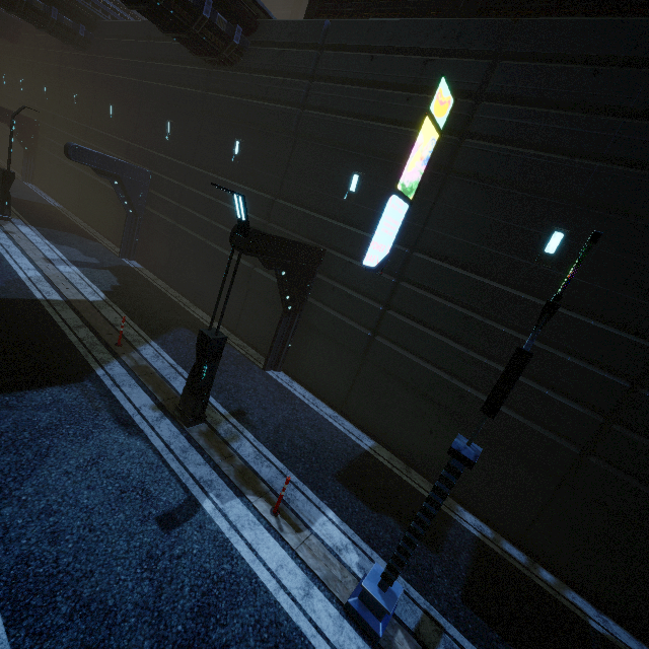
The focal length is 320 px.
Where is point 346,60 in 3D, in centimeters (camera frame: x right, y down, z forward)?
(71, -859, 1055)

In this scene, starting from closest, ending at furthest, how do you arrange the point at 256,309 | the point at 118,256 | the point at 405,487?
the point at 405,487, the point at 256,309, the point at 118,256

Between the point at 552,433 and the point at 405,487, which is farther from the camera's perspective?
the point at 405,487

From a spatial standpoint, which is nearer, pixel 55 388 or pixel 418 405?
pixel 55 388

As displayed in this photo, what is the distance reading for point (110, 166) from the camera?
1557 centimetres

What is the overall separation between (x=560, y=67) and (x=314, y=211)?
754 cm

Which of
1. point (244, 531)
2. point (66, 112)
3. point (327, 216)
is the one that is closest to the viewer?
point (244, 531)

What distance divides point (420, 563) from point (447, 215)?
8.60m

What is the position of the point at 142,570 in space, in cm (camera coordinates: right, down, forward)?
(-278, 376, 496)

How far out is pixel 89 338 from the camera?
393 inches

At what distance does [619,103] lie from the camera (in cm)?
698

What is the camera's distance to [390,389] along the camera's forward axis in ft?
33.9

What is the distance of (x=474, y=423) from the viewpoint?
8.85 meters

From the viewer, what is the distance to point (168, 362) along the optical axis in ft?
34.0

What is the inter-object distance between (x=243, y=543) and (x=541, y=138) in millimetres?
10892

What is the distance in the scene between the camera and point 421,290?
9.55m

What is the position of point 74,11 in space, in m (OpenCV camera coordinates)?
(-14.53, -18.18, 18.86)

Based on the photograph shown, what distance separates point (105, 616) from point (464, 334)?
8.90 metres

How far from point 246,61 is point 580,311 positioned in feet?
48.5

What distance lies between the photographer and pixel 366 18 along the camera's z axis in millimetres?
10703

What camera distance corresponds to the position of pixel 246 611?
4.96 meters

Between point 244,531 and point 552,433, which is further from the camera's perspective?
point 552,433

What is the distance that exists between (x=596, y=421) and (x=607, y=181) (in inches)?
211
